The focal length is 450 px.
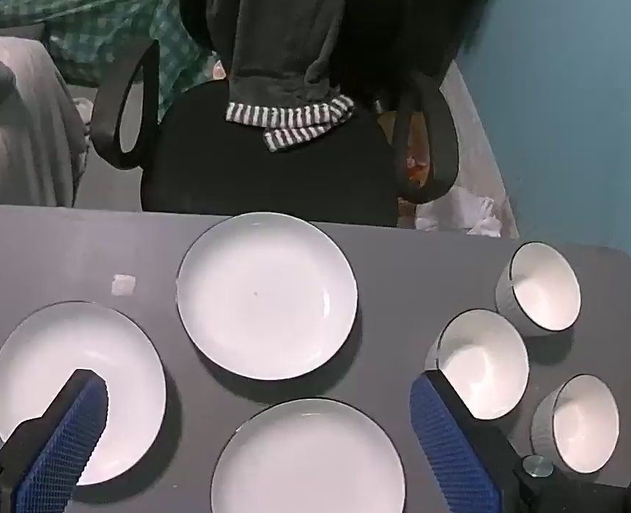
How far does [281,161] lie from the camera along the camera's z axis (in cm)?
77.6

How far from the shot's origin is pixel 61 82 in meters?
1.00

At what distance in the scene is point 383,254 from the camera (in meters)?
0.48

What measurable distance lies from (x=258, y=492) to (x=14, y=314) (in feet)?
0.95

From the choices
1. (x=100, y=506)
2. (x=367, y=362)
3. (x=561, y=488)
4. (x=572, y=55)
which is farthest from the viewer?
(x=572, y=55)

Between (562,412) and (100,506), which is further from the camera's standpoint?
(562,412)

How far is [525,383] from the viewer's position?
38.0cm

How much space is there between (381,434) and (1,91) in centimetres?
95.2

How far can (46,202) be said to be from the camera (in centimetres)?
98.0

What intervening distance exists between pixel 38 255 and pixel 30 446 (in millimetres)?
399

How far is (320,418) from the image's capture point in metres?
0.36

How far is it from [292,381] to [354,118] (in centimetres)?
60.3

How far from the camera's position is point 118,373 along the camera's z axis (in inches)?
14.04

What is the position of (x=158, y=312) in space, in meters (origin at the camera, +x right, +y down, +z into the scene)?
(-0.148, 0.054, 0.401)

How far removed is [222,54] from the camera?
780 mm

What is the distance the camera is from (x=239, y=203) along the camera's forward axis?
0.72 meters

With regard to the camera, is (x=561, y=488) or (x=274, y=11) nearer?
(x=561, y=488)

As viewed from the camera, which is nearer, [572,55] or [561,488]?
[561,488]

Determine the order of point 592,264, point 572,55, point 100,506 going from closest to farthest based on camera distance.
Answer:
point 100,506 < point 592,264 < point 572,55

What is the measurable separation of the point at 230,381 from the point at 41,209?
0.910 ft

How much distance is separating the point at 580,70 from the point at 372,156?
43.9 centimetres

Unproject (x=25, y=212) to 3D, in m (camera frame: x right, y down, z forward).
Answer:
(-0.316, -0.048, 0.411)

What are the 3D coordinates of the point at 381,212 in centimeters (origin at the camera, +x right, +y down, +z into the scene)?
(11.4, -7.5, 76.6)
